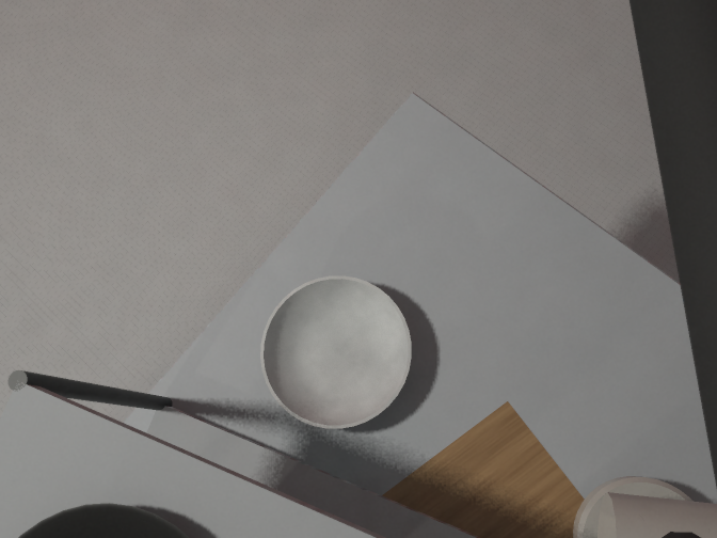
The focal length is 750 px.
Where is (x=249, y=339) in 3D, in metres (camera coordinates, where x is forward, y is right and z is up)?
(0.730, -0.108, -0.070)

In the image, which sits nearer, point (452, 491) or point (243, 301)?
point (452, 491)

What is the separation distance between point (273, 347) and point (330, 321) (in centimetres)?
6.0

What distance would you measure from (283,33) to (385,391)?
1.016m

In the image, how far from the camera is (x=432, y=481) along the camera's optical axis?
67.4 cm

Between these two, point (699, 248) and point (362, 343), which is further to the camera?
point (362, 343)

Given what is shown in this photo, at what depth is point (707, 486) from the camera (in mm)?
641

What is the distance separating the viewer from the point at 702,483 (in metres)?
0.643

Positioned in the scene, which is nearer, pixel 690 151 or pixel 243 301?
pixel 690 151

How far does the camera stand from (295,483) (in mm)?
675

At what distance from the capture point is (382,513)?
658mm

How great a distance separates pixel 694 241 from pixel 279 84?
122.5cm

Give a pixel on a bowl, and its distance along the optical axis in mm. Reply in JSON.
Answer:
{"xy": [335, 352], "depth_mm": 711}

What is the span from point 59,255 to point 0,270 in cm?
12.5

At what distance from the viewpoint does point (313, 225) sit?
749 mm

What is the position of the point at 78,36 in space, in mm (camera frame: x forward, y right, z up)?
(1564, -592, 491)

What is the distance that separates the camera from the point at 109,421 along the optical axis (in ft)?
1.545

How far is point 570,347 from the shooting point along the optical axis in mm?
685
